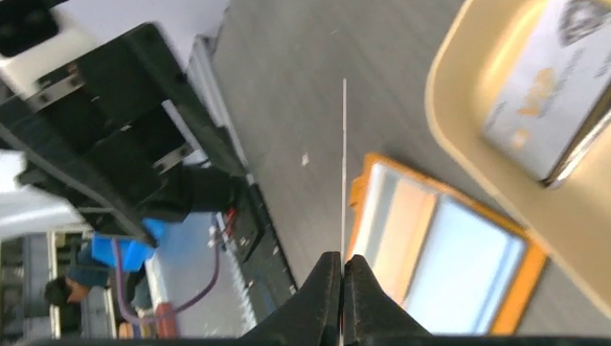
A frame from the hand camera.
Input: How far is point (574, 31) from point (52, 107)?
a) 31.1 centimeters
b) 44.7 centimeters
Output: a) 31.1 centimeters
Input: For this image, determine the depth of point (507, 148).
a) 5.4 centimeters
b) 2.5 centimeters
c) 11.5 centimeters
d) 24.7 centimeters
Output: d) 24.7 centimeters
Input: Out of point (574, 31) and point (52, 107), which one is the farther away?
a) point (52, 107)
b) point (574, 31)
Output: a) point (52, 107)
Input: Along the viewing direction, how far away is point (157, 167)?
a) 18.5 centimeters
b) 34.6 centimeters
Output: b) 34.6 centimeters
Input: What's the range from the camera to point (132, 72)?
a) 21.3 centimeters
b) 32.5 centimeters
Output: b) 32.5 centimeters
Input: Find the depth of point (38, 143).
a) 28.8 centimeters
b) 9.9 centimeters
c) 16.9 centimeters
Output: a) 28.8 centimeters
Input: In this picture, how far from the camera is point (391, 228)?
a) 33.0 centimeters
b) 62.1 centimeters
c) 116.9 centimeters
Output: a) 33.0 centimeters
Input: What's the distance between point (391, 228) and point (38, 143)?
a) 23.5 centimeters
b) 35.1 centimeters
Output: a) 23.5 centimeters
